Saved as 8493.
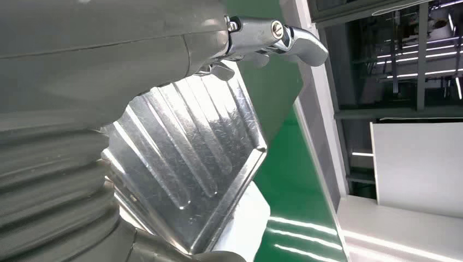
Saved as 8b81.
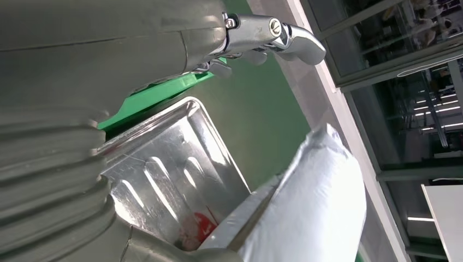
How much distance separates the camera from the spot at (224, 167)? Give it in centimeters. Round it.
In camera coordinates, the spot at (224, 167) has a depth of 35 cm.

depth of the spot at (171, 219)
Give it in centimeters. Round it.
The distance from the camera to the spot at (171, 219) comes out to 28 cm.

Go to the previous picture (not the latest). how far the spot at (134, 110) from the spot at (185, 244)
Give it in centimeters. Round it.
Measured in 3D, the distance from the spot at (134, 110) to the spot at (185, 244) is 18 cm.

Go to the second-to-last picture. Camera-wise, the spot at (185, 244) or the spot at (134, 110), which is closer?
Between the spot at (185, 244) and the spot at (134, 110), the one more in the foreground is the spot at (134, 110).

